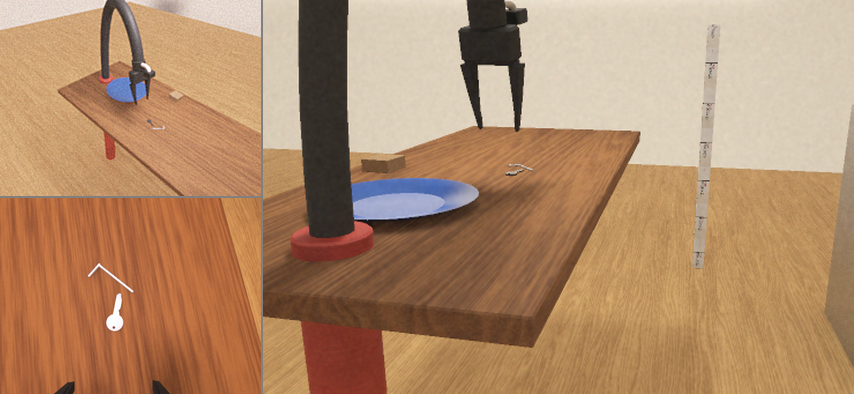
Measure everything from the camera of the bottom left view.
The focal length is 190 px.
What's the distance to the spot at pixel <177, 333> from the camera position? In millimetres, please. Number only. 262
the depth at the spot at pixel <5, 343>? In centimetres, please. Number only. 25.8
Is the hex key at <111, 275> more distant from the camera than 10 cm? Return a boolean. True
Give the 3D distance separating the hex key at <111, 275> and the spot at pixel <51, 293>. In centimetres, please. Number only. 8.8
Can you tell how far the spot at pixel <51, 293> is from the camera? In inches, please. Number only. 10.7
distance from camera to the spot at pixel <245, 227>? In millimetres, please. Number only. 1238
